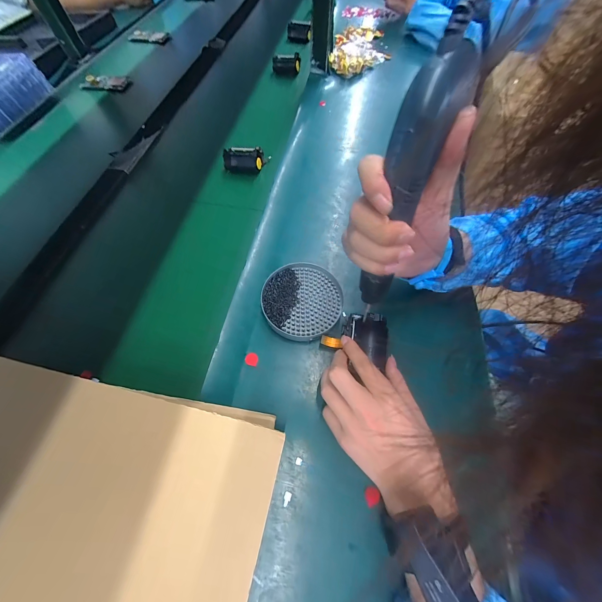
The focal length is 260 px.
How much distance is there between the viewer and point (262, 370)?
332mm

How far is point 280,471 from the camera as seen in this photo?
11.17 inches

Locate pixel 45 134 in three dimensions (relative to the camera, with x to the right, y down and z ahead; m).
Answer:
(-0.647, -0.421, 0.649)

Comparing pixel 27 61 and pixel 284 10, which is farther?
pixel 284 10

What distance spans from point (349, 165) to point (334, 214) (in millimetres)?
141

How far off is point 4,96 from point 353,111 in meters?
0.765

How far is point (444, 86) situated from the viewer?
172 millimetres

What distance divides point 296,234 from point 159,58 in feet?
4.085

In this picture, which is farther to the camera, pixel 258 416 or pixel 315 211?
pixel 315 211

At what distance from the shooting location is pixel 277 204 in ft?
1.490

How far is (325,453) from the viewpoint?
0.967 ft

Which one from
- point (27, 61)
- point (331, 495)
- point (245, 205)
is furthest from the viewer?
point (27, 61)

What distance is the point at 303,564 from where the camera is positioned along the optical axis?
0.253 m

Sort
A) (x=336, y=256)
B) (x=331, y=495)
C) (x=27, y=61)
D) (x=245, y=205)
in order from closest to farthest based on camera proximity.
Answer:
1. (x=331, y=495)
2. (x=336, y=256)
3. (x=245, y=205)
4. (x=27, y=61)

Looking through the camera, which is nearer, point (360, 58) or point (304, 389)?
point (304, 389)

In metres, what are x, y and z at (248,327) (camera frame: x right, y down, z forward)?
(-0.074, 0.037, 0.358)

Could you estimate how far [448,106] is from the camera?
18.7 centimetres

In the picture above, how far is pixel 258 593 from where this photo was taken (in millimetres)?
240

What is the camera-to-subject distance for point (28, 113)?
1.965 feet

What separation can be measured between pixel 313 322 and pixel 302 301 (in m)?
0.035

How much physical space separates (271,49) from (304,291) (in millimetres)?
1360

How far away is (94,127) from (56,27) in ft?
0.718

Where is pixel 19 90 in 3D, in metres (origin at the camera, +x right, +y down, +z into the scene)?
(-0.637, -0.476, 0.579)
